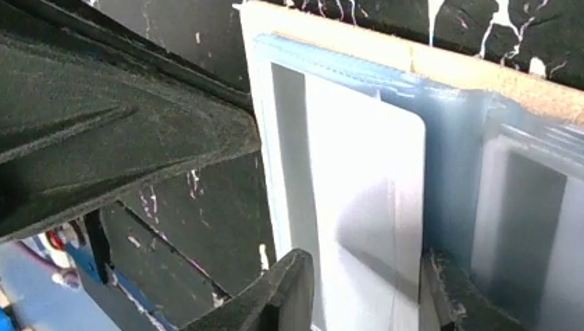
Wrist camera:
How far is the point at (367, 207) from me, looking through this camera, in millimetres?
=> 150 mm
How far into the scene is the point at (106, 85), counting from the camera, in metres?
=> 0.17 m
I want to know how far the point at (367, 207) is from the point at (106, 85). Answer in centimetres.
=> 7 cm
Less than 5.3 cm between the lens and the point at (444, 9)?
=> no
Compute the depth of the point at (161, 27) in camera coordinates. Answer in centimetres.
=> 22 cm
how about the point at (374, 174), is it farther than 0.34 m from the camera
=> no
